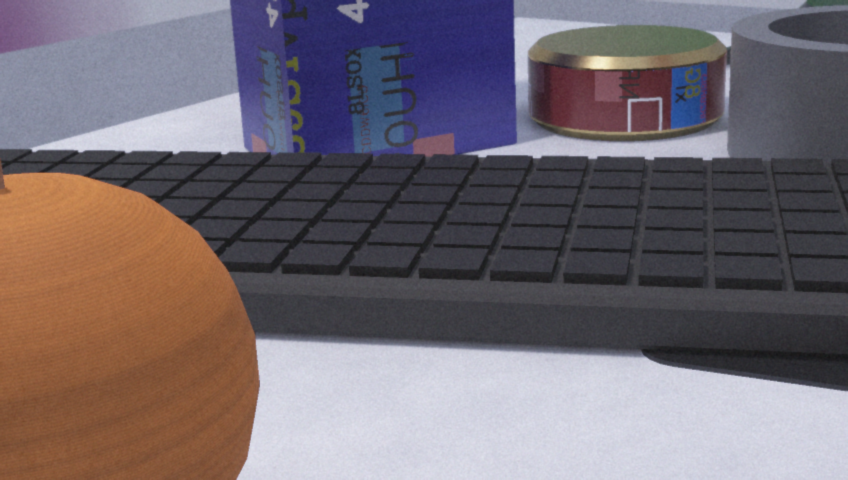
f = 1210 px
Estimate the camera's range to the can near column 627, row 82. Answer in inches. Number only.
Answer:
19.1
Which lies at the greater depth: the spot at column 346, row 265 or the spot at column 661, row 415?
Answer:
spot at column 346, row 265
Please tell me whether the spot at column 386, row 302 or the spot at column 296, row 131 is farther from the camera.
Answer:
spot at column 296, row 131
distance camera the spot at column 740, row 287
Answer in inches. Number only.
Answer:
11.9
Compute the norm of the vector from the can near column 627, row 82 to the spot at column 386, row 302. Answer in inches. Number only.
Answer:
8.3
How far does the camera sit from the spot at column 604, row 138, in inches? Number only.
Answer:
19.6
What distance is the spot at column 780, row 152 from the camera at, in inches? Number only.
Answer:
17.0
